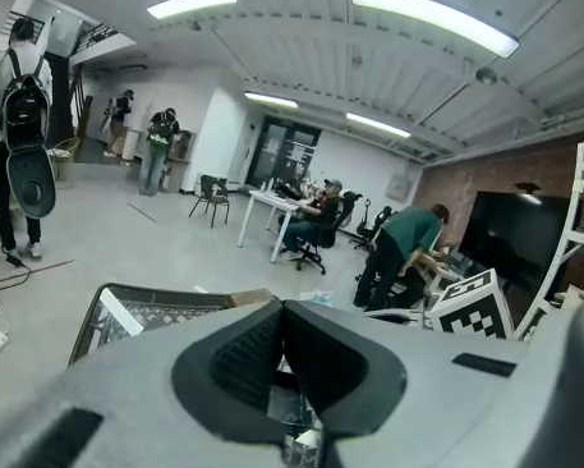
Estimate the distance that separates the spot at (194, 192) and the spot at (346, 233). I need it in metres. Round it.
3.9 meters
Estimate the distance that separates the spot at (400, 290) and the spot at (410, 214). I need it in metres. Round it.
1.3 meters
Estimate the distance that separates the spot at (244, 302) and the spot at (238, 72). I need it in metres. Round it.
4.7 meters
Tell which is farther away: the spot at (394, 175) or the spot at (400, 290).
the spot at (394, 175)
Camera-to-spot at (410, 214) range? I need it in metres. Round it.
1.8 meters
